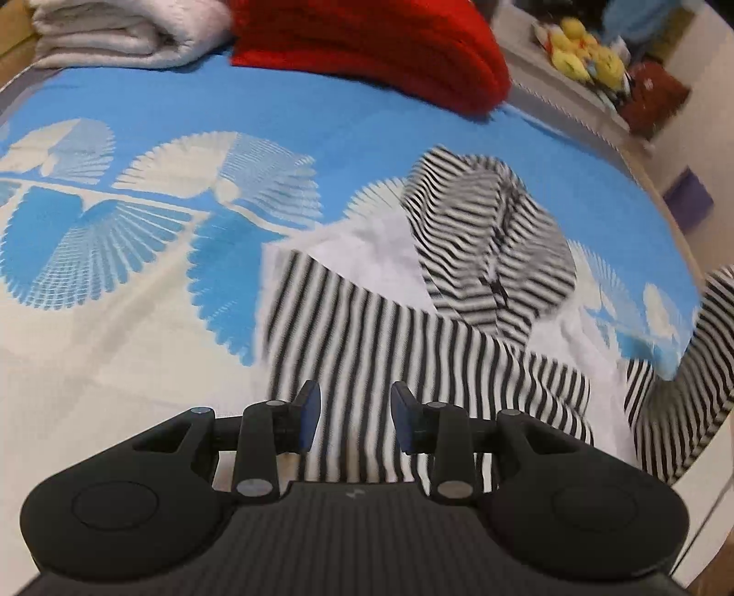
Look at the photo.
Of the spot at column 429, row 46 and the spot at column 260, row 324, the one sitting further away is the spot at column 429, row 46.
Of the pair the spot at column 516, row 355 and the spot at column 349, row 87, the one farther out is the spot at column 349, row 87.
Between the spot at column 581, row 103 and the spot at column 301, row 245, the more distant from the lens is the spot at column 581, row 103.
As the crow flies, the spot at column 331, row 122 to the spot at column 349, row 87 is 15.1 centimetres.
